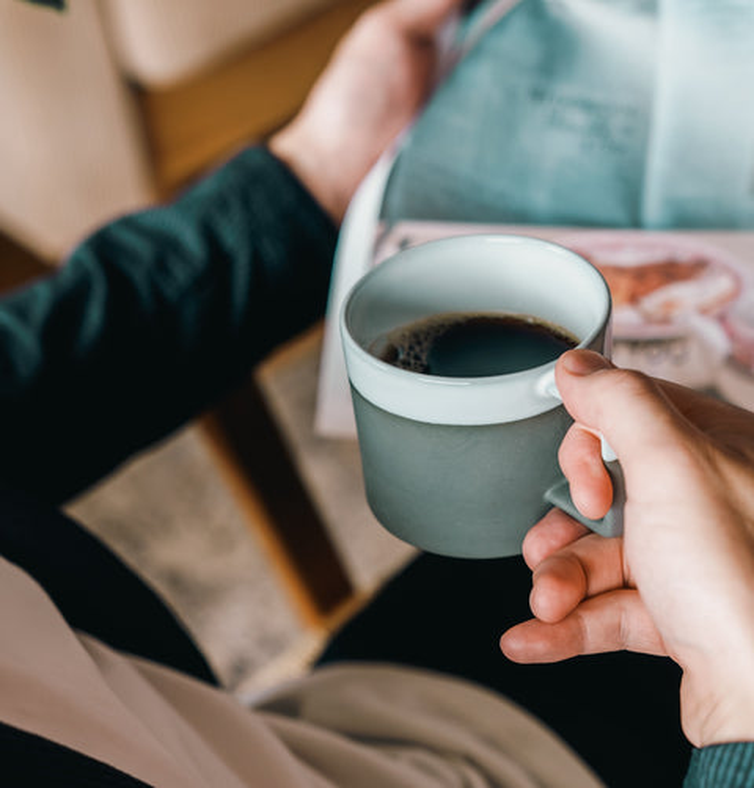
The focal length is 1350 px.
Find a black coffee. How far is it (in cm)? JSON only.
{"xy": [473, 344], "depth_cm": 45.5}
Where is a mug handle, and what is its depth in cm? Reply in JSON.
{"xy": [564, 488], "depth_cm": 41.4}
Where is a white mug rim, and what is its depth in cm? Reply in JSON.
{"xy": [462, 388], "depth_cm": 40.3}
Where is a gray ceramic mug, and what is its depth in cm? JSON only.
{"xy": [479, 421], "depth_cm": 40.7}
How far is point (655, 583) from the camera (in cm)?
38.7
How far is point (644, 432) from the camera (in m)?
0.38
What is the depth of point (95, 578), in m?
0.54
